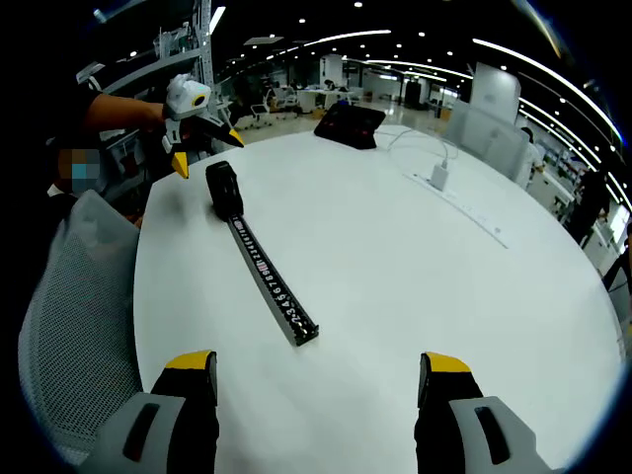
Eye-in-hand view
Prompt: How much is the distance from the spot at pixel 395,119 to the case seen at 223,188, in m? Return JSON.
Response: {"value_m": 3.820}

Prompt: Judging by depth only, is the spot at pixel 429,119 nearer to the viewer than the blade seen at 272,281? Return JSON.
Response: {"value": false}

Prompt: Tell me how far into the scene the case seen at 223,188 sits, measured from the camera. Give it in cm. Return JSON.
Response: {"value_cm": 30.0}

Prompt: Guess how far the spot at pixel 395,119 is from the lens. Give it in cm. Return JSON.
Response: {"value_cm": 301.0}

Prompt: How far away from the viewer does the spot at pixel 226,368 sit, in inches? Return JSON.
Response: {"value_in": 6.5}

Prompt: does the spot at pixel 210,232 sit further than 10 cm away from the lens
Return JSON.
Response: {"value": true}

